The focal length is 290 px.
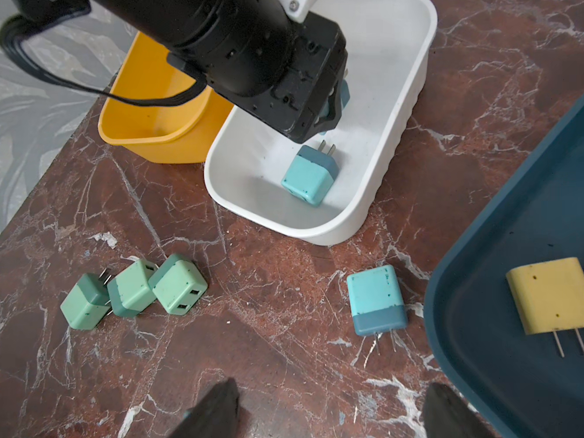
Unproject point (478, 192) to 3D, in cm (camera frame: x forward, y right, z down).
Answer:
(24.5, 16.7, -2.2)

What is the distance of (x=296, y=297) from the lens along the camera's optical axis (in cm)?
28.1

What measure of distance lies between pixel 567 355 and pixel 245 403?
25.4 centimetres

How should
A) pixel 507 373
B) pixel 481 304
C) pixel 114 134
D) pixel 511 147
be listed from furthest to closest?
pixel 114 134
pixel 511 147
pixel 481 304
pixel 507 373

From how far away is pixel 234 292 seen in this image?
31.0 centimetres

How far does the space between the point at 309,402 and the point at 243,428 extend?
64mm

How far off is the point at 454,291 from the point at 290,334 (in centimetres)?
14.7

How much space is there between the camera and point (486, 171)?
0.25 metres

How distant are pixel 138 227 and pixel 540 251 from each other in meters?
0.43

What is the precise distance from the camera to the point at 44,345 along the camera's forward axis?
0.39 meters

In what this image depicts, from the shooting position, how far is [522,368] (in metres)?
0.19

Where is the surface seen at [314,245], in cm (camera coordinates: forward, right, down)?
(29.2, 2.4, 2.5)

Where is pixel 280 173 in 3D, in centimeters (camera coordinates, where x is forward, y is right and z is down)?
(33.7, -1.0, -4.7)

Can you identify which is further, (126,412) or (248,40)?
(126,412)

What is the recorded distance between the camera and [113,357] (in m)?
0.34

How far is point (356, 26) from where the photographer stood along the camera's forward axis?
327 mm

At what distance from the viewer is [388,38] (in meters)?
0.32

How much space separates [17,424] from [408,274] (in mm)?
453

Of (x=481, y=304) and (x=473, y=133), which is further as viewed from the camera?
(x=473, y=133)

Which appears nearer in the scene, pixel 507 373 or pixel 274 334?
pixel 507 373

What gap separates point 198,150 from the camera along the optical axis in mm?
363

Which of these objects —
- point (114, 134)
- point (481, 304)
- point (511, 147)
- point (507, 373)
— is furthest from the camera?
point (114, 134)

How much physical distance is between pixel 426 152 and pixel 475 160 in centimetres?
4.5
